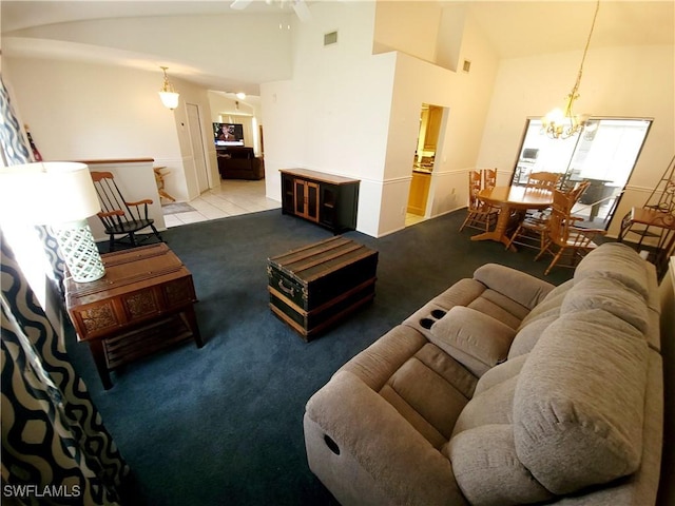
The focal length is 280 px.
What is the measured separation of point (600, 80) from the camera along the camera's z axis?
4.59 metres

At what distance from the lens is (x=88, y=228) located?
1.75 metres

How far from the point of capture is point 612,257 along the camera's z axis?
1.50 meters

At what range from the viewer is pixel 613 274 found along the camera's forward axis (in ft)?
4.28

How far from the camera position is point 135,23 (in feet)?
11.5

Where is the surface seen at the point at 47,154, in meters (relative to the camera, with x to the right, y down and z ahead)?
(-4.72, -1.61, 4.52)

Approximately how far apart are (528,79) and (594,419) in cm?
664

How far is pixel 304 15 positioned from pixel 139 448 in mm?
3872

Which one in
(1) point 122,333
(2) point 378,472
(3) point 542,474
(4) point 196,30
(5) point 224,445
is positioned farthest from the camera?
(4) point 196,30

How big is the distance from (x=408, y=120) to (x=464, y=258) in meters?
2.14

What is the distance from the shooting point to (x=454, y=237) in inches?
181

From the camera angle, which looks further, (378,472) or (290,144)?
(290,144)

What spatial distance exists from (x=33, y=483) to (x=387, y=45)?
15.8 ft

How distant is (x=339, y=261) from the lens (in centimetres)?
229

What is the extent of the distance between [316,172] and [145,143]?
334 centimetres

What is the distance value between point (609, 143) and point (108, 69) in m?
8.90

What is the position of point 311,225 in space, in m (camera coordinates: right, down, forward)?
(-0.45, -0.49, 4.81)

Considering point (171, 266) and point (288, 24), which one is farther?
point (288, 24)

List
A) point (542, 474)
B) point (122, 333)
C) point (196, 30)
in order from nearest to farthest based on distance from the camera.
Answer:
point (542, 474)
point (122, 333)
point (196, 30)

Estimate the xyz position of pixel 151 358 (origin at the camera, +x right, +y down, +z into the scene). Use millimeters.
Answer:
(-1338, 762, 1993)

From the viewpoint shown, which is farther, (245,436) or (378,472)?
(245,436)

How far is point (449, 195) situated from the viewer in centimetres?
573

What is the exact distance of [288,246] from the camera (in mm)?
3990
